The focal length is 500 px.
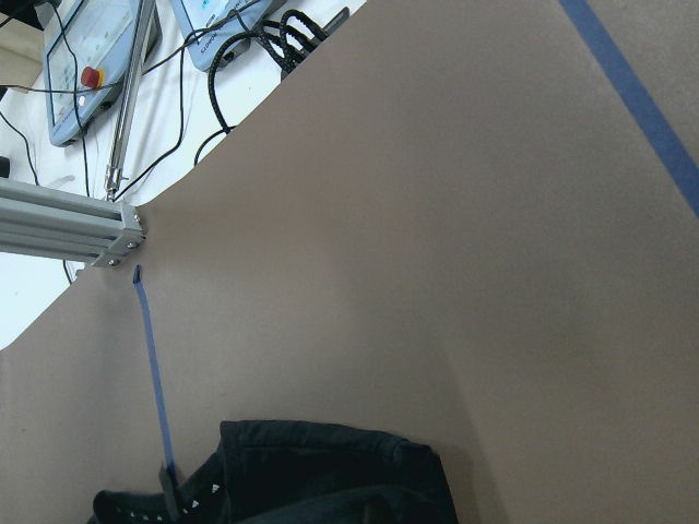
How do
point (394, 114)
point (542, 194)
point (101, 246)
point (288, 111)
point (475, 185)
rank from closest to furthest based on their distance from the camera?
point (542, 194) < point (475, 185) < point (394, 114) < point (288, 111) < point (101, 246)

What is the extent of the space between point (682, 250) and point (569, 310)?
0.05 metres

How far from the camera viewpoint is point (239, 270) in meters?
0.39

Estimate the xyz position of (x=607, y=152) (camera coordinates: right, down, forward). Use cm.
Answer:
(12.1, -5.1, 23.7)

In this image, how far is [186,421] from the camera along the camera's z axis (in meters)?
0.40

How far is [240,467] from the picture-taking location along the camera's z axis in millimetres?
336

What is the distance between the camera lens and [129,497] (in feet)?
1.39

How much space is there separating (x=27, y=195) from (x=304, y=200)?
0.22m

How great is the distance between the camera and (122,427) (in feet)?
1.49

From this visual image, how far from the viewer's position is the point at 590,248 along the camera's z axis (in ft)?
0.78

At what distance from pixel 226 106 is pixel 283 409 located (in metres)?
0.40

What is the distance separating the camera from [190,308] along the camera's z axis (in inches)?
16.35

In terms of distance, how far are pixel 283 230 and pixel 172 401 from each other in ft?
0.58

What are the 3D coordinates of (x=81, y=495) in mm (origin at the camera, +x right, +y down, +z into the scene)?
(-258, 225, 482)

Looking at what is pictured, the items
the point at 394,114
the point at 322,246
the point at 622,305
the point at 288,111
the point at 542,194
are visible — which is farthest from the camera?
the point at 288,111

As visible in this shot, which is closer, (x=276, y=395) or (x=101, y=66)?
(x=276, y=395)

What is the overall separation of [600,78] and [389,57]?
0.13 m

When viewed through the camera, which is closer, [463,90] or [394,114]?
[463,90]

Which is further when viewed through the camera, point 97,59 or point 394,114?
point 97,59

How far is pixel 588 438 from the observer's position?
226 mm

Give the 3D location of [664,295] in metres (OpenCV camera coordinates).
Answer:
(0.134, 0.015, 0.216)

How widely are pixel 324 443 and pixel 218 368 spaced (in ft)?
0.39

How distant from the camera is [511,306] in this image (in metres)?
0.26
